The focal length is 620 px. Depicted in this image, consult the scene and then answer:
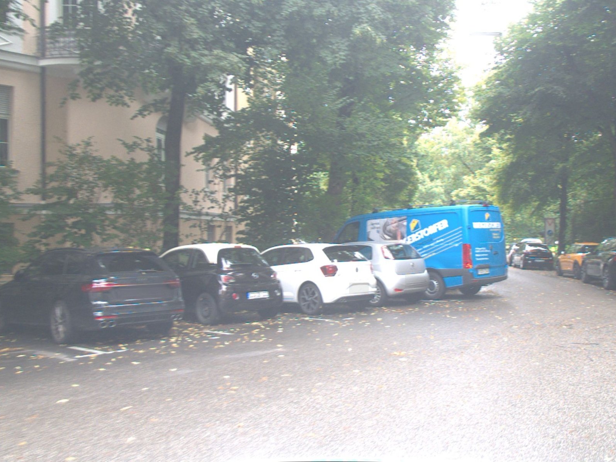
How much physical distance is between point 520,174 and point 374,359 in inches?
1338

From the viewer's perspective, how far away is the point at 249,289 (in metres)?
11.5

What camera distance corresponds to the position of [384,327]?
1059cm

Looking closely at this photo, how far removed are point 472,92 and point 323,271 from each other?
23268 millimetres

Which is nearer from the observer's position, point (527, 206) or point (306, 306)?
point (306, 306)

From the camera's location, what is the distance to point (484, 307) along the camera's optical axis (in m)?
13.9

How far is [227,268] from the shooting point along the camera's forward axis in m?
11.4

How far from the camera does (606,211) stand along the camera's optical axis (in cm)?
3384

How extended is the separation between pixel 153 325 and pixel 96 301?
1.47 meters

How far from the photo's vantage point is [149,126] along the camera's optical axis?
21225mm

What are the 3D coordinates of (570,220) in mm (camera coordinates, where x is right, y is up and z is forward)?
(14163, 532, 33103)

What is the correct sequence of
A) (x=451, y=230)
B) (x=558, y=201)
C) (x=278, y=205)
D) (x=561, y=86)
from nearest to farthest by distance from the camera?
1. (x=451, y=230)
2. (x=278, y=205)
3. (x=561, y=86)
4. (x=558, y=201)

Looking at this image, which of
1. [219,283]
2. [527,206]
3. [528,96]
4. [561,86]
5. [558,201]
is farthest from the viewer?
[527,206]

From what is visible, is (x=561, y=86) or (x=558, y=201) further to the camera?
(x=558, y=201)

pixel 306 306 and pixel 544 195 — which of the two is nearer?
pixel 306 306

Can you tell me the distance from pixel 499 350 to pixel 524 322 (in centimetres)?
307

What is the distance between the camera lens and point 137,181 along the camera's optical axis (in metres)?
14.4

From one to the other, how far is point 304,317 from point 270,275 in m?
1.12

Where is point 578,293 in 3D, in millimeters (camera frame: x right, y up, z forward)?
(7855, -1727, 17870)

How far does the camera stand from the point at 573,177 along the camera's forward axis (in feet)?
122

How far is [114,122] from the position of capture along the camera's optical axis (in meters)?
19.4

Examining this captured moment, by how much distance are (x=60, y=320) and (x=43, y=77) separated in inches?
471

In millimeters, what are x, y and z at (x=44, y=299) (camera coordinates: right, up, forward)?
(-4157, -1029, 9940)
